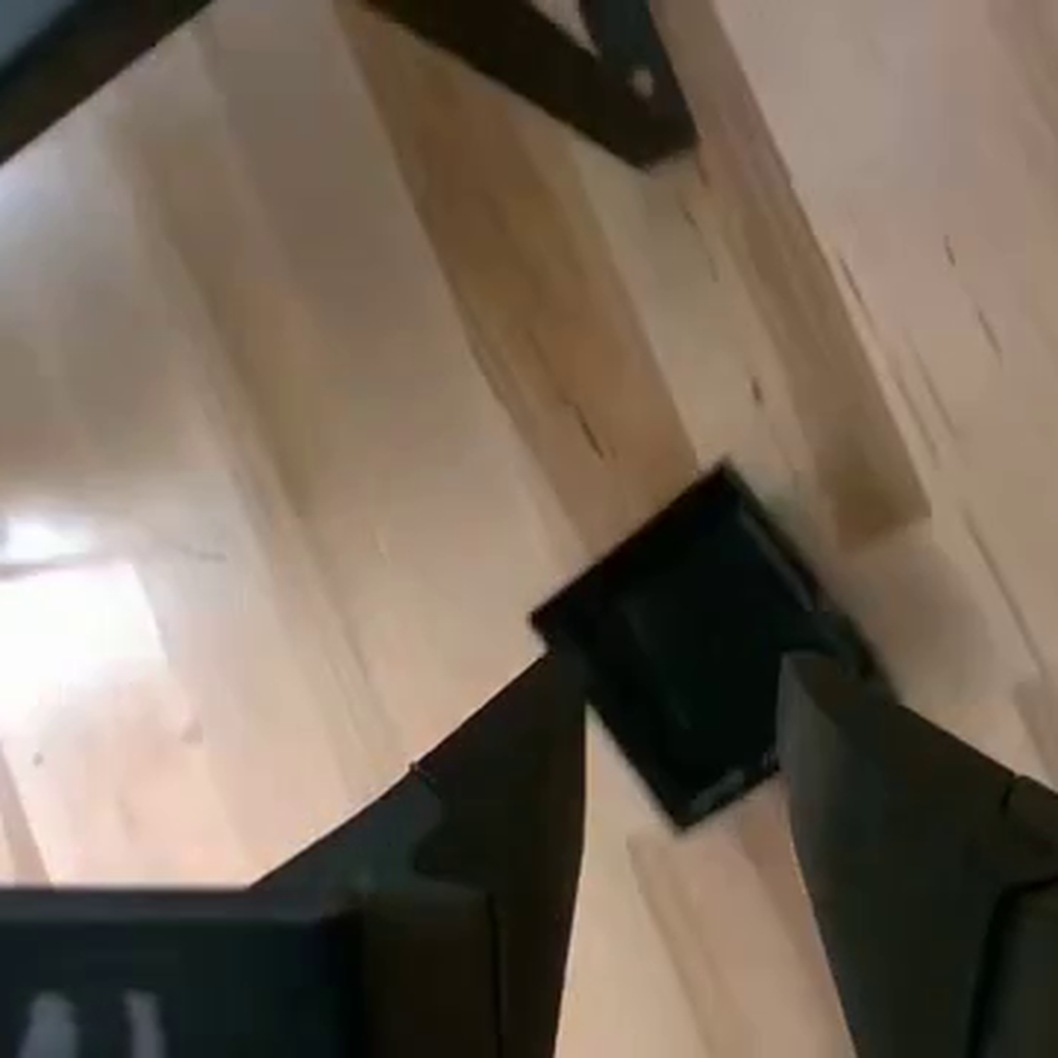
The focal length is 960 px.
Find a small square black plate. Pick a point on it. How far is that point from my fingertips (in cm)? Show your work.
Where the fingertips would meet: at (698, 704), depth ≈ 11.0 cm
Small square black plate: at (692, 612), depth ≈ 23.0 cm
Forward = object depth - fingertip depth = 23.0 - 11.0 = 12.0 cm
Right of the fingertips ≈ 1.0 cm
Down from the fingertips ≈ -0.1 cm
Total distance = √(forward² + right² + down²) = √(12.0² + 1.0² + (-0.1)²) = 12.0 cm
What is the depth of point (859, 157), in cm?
21.1
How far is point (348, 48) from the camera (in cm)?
25.7
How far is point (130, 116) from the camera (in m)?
0.288
